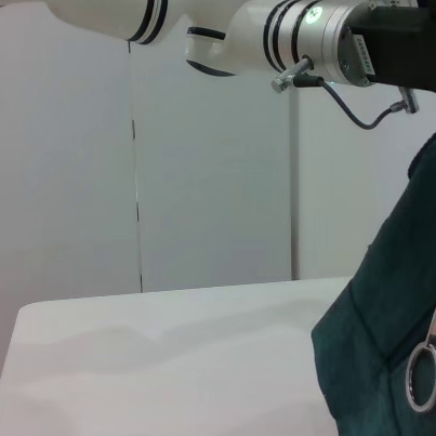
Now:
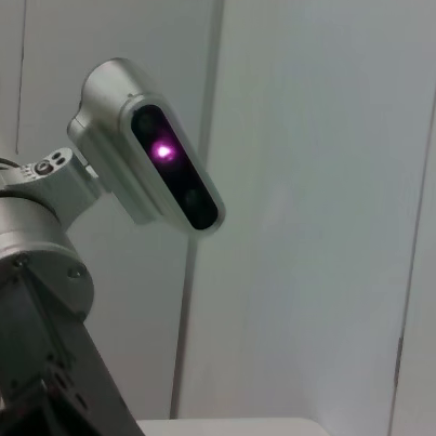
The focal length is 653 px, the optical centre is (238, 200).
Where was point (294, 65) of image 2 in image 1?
out of view
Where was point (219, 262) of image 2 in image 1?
[331, 174]
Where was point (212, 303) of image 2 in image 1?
[328, 212]
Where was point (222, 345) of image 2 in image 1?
[345, 243]
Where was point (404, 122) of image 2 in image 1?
out of view
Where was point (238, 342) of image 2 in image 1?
[363, 232]
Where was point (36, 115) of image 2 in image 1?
[150, 73]
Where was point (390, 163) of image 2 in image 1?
out of view
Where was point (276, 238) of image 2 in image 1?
[393, 127]
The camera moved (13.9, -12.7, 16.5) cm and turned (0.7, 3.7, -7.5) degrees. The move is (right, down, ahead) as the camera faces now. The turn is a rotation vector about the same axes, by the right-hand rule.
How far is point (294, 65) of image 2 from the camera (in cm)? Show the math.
Match in image 1: out of view, so can't triangulate
Estimated depth ≈ 87.3 cm
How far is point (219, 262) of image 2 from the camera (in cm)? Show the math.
Match in image 1: (331, 174)
Lens distortion: small
Corrected for the turn = (331, 174) rotated by (-0.7, -3.7, 7.5) degrees = (290, 192)
Disparity in x = 290 - 219 = 71 px
Pixels from centre = 290 - 238 = 52 px
Depth = (focal length * move right - pixels from centre * move ahead) / disparity = (653 * 13.9 - 52 * 16.5) / 71 = (9076.7 - 858) / 71 = 8218.7 / 71 = 115.8 cm
